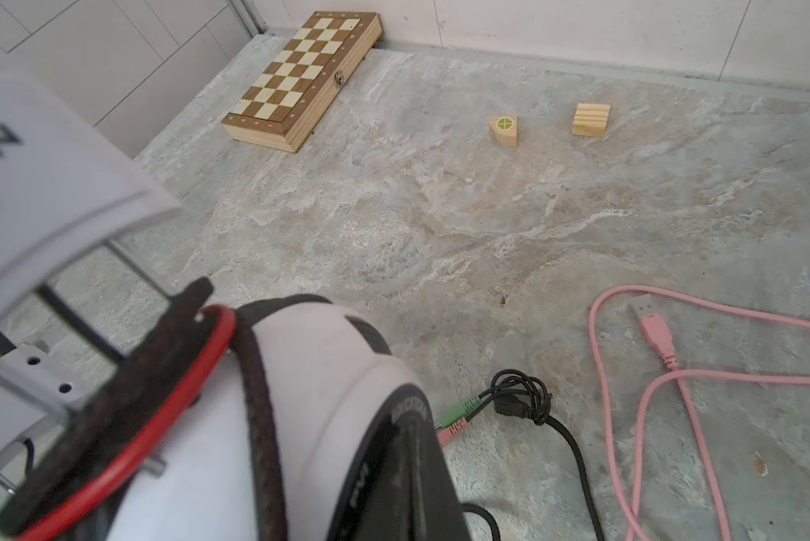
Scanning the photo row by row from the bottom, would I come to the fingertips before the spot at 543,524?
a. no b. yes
a.
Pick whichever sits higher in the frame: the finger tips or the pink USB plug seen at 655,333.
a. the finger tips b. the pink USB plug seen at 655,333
b.
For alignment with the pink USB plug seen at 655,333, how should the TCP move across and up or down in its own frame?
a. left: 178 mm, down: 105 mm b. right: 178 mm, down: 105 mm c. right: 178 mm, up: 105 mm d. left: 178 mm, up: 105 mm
b.
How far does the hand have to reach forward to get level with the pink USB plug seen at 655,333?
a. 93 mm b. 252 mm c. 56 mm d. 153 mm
d.
